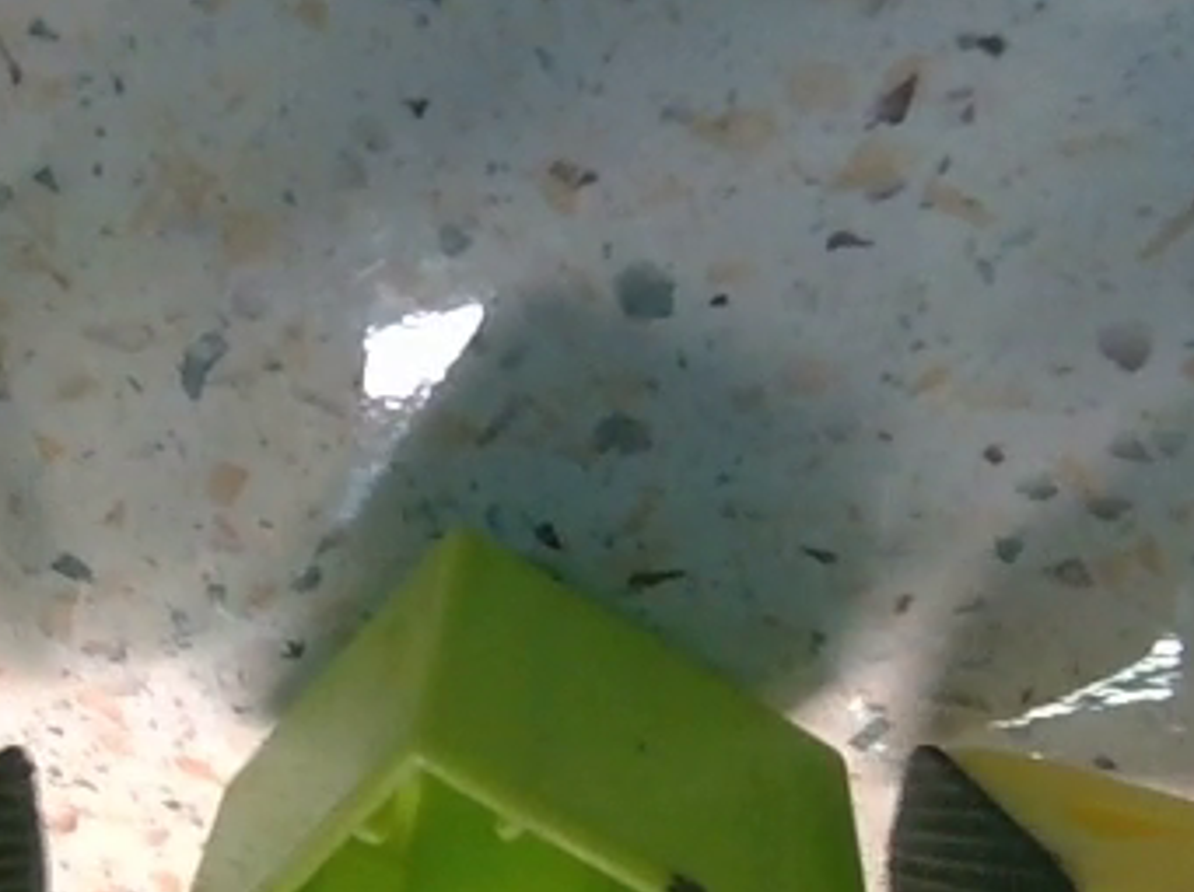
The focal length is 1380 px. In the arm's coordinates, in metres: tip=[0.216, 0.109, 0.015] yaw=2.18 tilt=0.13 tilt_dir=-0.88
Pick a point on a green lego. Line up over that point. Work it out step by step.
Green lego: pixel (530, 883)
Spot straight below the gripper: (466, 819)
Gap right in the image ≈ 0.004 m
Gap up in the image ≈ 0.004 m
Image right, in the arm's axes = (cos(yaw), sin(yaw)) = (cos(2.18), sin(2.18)) = (-0.572, 0.820)
Image up, in the arm's axes = (-sin(yaw), cos(yaw)) = (-0.820, -0.572)
Move = gap right × image right + gap up × image up = 0.004 × (-0.572, 0.820) + 0.004 × (-0.820, -0.572) = (-0.006, 0.001) m
Target = tip + move = (0.216, 0.109) + (-0.006, 0.001) = (0.210, 0.110) m
Distance to move = √((-0.006)² + 0.001²) = 0.006 m
Lined up before moving (within 0.02 m)? 0.006 < 0.02, so yes
